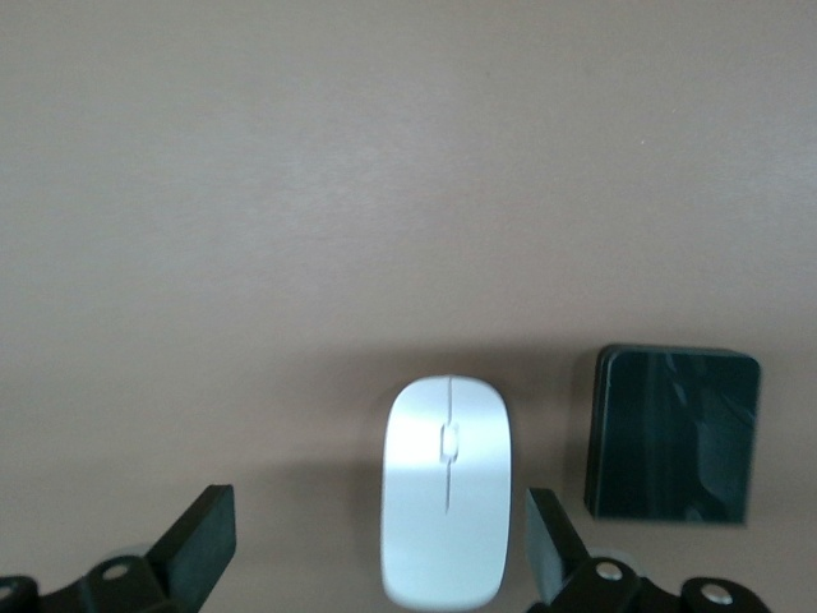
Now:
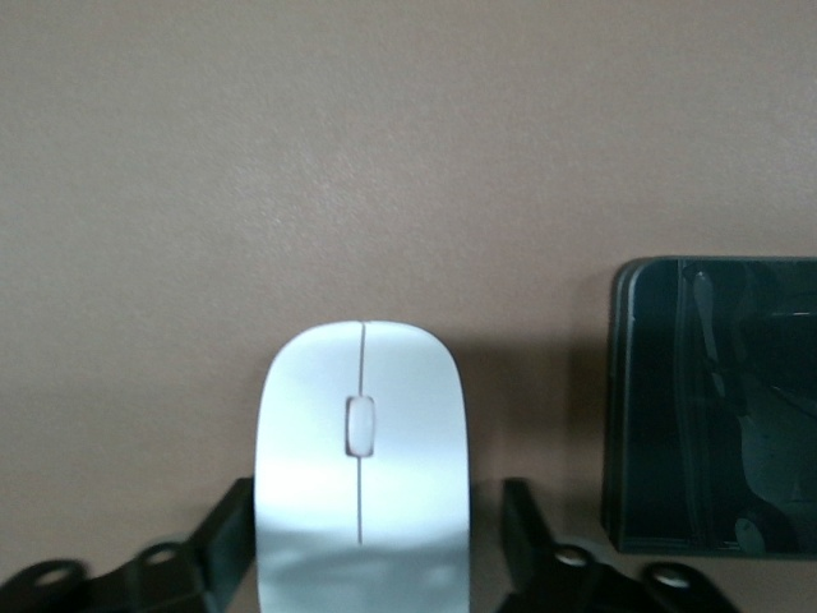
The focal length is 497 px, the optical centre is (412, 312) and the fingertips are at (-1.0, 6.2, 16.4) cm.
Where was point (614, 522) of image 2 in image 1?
[592, 500]
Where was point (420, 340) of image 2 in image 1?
[484, 391]
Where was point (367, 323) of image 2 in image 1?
[451, 379]
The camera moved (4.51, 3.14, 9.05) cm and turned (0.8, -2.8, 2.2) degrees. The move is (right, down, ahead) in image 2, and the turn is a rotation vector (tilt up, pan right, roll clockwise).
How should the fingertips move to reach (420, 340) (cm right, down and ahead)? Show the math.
Same point in image 1: (484, 391)
Lens distortion: small
Corrected for the turn = (484, 391) rotated by (-0.8, 2.8, -2.2) degrees = (512, 396)
Shift in x = 512 - 420 = 92 px
Pixels from centre = 512 - 412 = 100 px
Depth = (focal length × move right - pixels from centre × move ahead) / shift = (497 × 4.51 - 100 × 9.05) / 92 = (2241.47 - 905) / 92 = 1336.47 / 92 = 14.5 cm
Right of the camera = (x - centre x) × depth / focal length = (420 - 412) × 14.5 / 497 = 0.2 cm
Down from the camera = (y - centre y) × depth / focal length = (340 - 312) × 14.5 / 497 = 0.8 cm
Offset = (right, down, depth) - fingertips = (0.2, 0.8, 14.5) - (-1.0, 6.2, 16.4) = (1.2, -5.4, -1.9) cm
Is that point where the fingertips would close? no
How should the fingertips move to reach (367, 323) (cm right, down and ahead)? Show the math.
Same point in image 1: (451, 379)
Lens distortion: small
Corrected for the turn = (451, 379) rotated by (-0.8, 2.8, -2.2) degrees = (478, 384)
Shift in x = 478 - 367 = 111 px
Pixels from centre = 478 - 412 = 66 px
Depth = (focal length × move right - pixels from centre × move ahead) / shift = (497 × 4.51 - 66 × 9.05) / 111 = (2241.47 - 597.3) / 111 = 1644.17 / 111 = 14.8 cm
Right of the camera = (x - centre x) × depth / focal length = (367 - 412) × 14.8 / 497 = -1.3 cm
Down from the camera = (y - centre y) × depth / focal length = (323 - 312) × 14.8 / 497 = 0.3 cm
Offset = (right, down, depth) - fingertips = (-1.3, 0.3, 14.8) - (-1.0, 6.2, 16.4) = (-0.3, -5.9, -1.6) cm
Is that point where the fingertips would close? no
